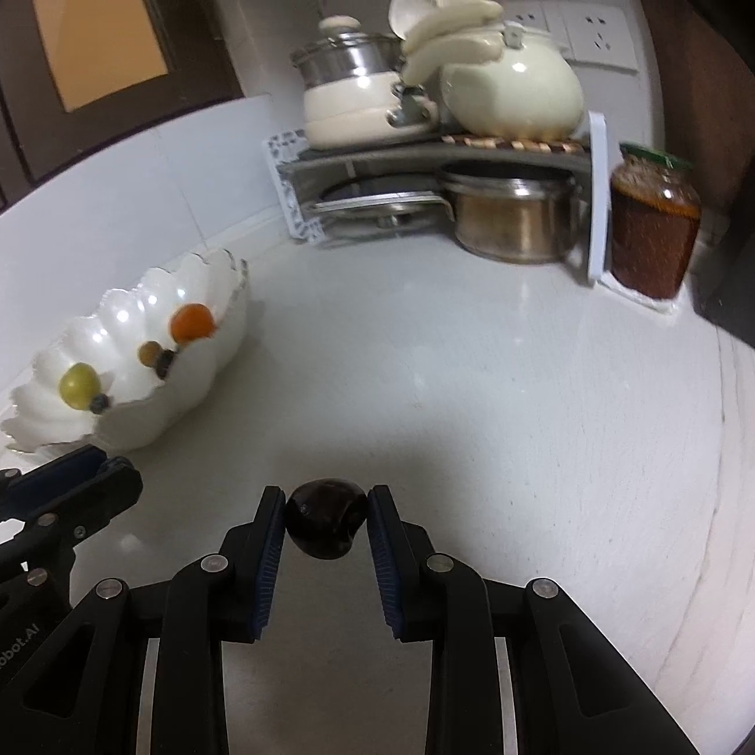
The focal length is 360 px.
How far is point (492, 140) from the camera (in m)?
0.24
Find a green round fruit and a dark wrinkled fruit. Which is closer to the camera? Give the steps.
Green round fruit: at (80, 384), depth ~ 29.4 cm
Dark wrinkled fruit: at (325, 512), depth ~ 10.9 cm
Depths: 10.9 < 29.4
Closer to the camera: dark wrinkled fruit
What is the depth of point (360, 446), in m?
0.21
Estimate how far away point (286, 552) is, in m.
0.17
